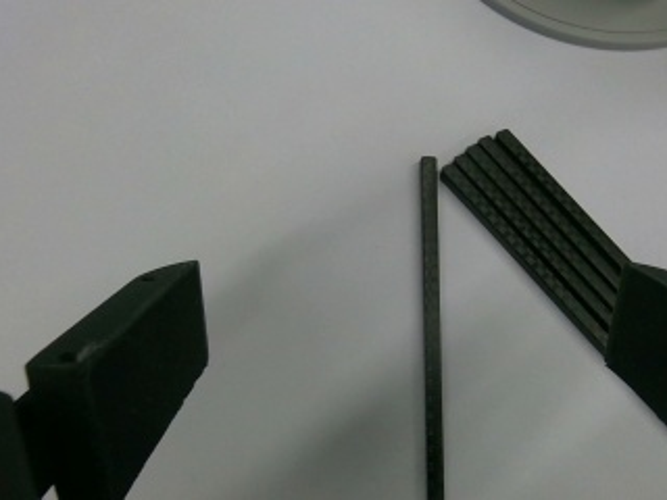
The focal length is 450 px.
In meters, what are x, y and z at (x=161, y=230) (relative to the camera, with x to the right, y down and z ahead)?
(-0.064, -0.007, 0.174)

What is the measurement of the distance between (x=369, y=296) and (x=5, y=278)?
0.434 ft

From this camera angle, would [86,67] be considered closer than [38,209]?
No

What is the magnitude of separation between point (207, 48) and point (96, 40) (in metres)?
0.049

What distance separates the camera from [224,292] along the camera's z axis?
164 mm

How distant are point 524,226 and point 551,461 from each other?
0.261 ft

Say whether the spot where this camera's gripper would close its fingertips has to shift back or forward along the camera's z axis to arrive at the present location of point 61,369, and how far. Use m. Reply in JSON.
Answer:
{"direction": "back", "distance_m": 0.051}

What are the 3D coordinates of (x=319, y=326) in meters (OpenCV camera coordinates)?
(-0.004, 0.026, 0.158)

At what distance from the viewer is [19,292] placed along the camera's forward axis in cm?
17.0

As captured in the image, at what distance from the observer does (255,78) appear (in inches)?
7.60

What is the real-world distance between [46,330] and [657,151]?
0.239 metres

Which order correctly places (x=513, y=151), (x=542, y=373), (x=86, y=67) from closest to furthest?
1. (x=542, y=373)
2. (x=513, y=151)
3. (x=86, y=67)

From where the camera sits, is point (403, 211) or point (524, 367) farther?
point (403, 211)

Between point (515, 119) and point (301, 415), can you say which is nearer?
point (301, 415)

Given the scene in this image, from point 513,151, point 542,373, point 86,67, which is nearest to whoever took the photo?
point 542,373

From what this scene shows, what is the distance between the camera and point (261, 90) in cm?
19.1

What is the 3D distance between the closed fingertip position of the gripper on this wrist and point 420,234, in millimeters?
57

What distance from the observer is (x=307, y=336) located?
0.158 m

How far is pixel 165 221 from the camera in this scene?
0.573ft

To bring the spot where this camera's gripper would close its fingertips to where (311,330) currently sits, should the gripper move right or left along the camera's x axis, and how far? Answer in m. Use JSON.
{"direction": "left", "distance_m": 0.025}

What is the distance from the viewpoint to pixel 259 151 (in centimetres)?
18.1

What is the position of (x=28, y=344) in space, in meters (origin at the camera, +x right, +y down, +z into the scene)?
(-0.105, 0.033, 0.163)

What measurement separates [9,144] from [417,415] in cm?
19.0

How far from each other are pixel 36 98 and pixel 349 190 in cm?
13.7

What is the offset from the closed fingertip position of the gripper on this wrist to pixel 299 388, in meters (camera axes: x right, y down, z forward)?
(-0.029, 0.039, 0.040)

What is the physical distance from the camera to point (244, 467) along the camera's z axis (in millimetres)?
147

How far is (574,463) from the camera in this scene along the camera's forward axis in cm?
13.9
